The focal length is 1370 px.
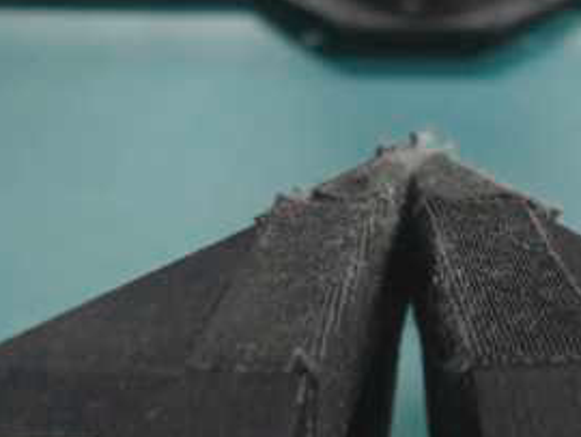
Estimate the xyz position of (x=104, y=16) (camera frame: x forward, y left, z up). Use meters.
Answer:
(0.540, 0.073, 0.079)

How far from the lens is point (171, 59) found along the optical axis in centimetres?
50.7

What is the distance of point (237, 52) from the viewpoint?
51.1 centimetres

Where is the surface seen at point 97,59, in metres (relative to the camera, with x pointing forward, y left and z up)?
(0.509, 0.071, 0.059)

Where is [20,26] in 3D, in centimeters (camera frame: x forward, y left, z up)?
(53.5, 10.4, 7.4)

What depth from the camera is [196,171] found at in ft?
1.441

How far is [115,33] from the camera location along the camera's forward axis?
0.527 m

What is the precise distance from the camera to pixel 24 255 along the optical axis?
1.325 feet

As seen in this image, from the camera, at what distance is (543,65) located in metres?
0.492

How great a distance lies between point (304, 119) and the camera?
0.465m

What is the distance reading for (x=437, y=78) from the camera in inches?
19.15

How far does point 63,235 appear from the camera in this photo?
1.351 feet
